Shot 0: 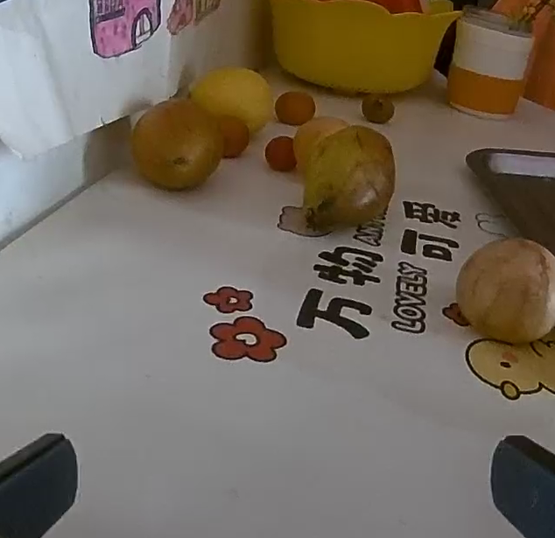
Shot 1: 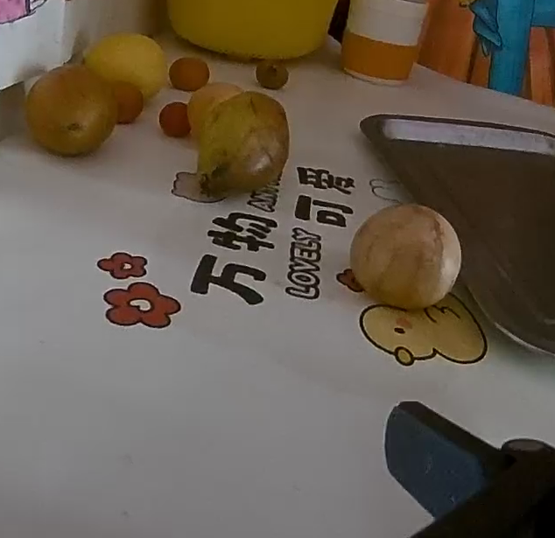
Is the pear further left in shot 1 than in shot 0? yes
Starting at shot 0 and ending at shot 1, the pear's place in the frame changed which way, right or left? left
